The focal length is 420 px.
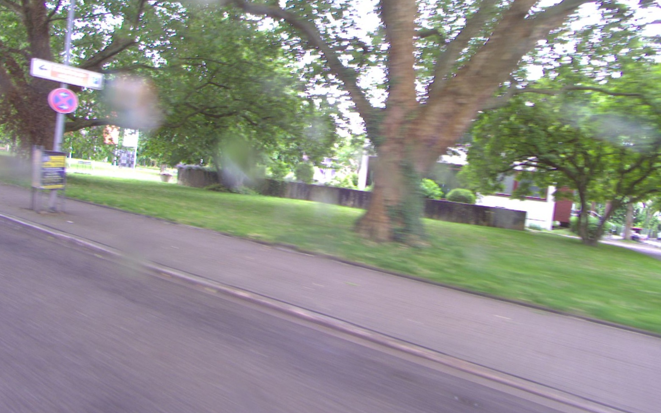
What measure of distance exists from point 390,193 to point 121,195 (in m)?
11.7

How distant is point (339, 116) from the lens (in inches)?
729

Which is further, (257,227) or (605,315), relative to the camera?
(257,227)

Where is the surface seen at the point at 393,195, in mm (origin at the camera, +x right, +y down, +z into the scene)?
(1498, -263, 9857)

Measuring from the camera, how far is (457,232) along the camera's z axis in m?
17.6

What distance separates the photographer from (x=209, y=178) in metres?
35.5

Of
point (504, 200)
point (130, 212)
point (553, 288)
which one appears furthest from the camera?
point (504, 200)

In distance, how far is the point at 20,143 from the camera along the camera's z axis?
64.2ft

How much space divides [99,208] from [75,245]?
5448 mm

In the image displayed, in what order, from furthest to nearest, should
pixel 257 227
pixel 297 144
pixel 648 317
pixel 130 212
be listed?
pixel 297 144
pixel 130 212
pixel 257 227
pixel 648 317

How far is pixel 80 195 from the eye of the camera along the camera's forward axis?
48.1ft

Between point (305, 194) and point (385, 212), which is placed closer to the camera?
point (385, 212)

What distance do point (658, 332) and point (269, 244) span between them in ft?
22.9

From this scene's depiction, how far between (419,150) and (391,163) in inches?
27.8

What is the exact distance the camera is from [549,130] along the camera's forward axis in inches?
849

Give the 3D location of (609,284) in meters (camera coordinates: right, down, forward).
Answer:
(5.75, 1.54, 8.47)

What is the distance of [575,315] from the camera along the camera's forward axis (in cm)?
610

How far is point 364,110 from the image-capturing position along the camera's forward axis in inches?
404

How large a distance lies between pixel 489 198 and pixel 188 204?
76.1 feet

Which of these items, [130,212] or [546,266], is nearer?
[546,266]

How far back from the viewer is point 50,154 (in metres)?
19.9

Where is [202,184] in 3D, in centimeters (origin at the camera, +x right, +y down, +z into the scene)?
(-1084, -182, 3575)

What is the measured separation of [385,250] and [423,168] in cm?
238
